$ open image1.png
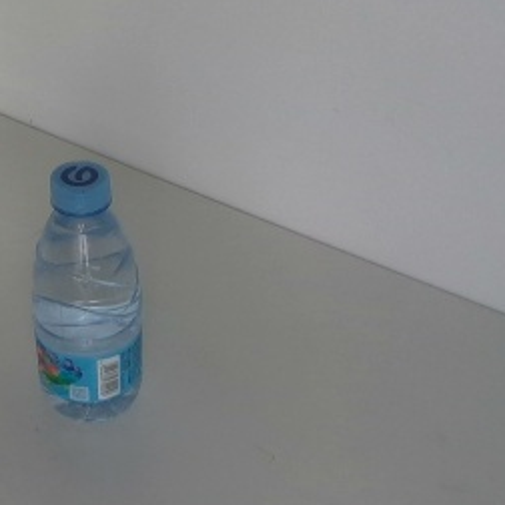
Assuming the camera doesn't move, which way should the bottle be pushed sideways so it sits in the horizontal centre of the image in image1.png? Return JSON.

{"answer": "right"}

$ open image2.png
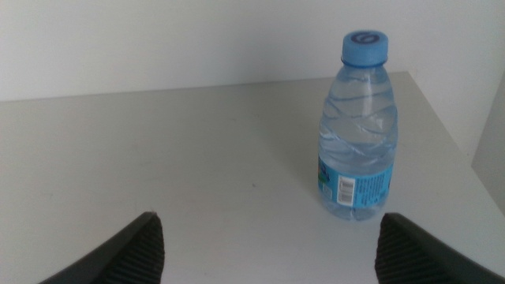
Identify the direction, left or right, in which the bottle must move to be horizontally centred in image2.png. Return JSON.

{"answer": "left"}

